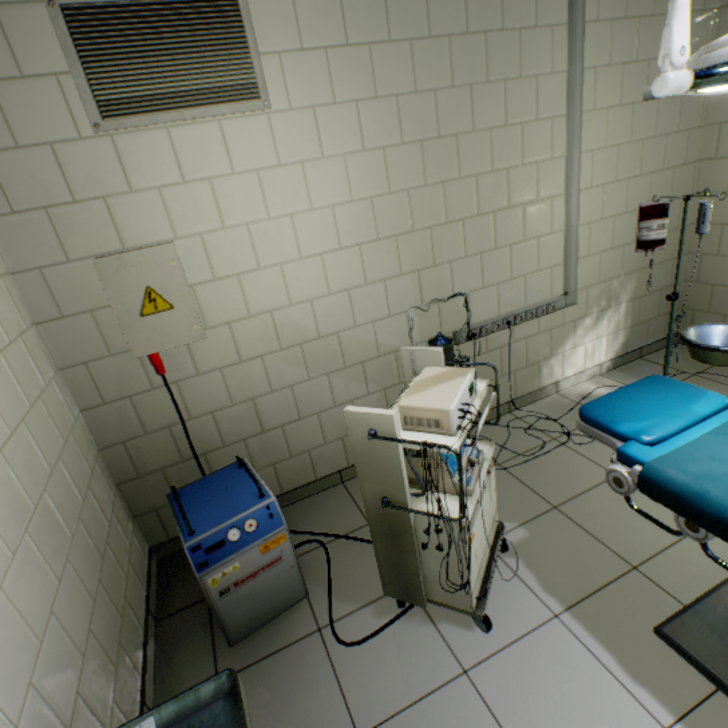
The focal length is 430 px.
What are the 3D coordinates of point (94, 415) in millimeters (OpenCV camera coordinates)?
(-1472, 281, 2307)

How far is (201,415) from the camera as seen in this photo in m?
2.54

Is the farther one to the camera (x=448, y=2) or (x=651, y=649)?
(x=448, y=2)

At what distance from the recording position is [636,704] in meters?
1.62

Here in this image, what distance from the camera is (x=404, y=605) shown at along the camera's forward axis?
2096mm

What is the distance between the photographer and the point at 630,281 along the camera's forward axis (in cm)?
368

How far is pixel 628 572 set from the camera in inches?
83.1

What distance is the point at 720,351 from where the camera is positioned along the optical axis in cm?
234

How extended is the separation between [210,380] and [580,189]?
9.53 ft

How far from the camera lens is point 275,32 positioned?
6.92ft

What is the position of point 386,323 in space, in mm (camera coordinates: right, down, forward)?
(144, -271, 2855)

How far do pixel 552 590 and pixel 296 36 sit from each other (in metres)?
3.01

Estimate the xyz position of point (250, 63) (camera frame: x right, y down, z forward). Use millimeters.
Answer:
(-554, -1467, 2097)

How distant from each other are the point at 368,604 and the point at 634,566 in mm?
1336

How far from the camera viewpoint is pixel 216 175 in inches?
86.4

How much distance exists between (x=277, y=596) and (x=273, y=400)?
1.11m

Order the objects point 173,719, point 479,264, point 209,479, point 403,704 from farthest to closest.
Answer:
point 479,264 → point 209,479 → point 403,704 → point 173,719

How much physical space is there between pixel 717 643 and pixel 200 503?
2.27 metres

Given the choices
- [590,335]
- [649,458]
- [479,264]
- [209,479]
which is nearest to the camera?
[649,458]

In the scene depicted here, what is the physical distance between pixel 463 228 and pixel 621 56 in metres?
1.60

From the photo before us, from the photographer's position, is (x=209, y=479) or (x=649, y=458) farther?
(x=209, y=479)

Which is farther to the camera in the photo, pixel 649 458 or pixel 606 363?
pixel 606 363

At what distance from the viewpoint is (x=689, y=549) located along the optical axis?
2.17 m
